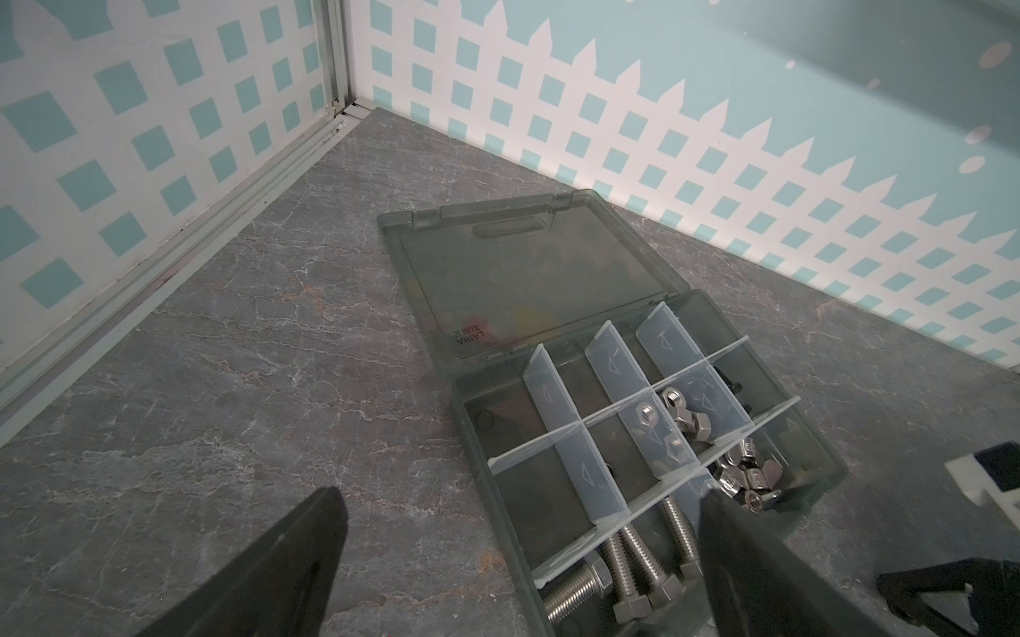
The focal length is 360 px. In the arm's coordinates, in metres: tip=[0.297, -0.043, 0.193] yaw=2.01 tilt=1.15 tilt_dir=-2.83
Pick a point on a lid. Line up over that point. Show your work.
Lid: pixel (518, 270)
Going straight down, the gripper lands at: (438, 570)
Offset right in the image ≈ 0.056 m
Offset up in the image ≈ 0.260 m
Image right, in the arm's axes = (cos(yaw), sin(yaw)) = (cos(2.01), sin(2.01)) = (-0.425, 0.905)
Image up, in the arm's axes = (-sin(yaw), cos(yaw)) = (-0.905, -0.425)
Move = offset right × image right + offset up × image up = 0.056 × (-0.425, 0.905) + 0.260 × (-0.905, -0.425) = (-0.259, -0.060) m
Target = tip + move = (0.297, -0.043) + (-0.259, -0.060) = (0.038, -0.103) m
Length of the move = √((-0.259)² + (-0.060)²) = 0.266 m
Lined up to begin with (within 0.02 m)? 0.266 ≥ 0.02, so no
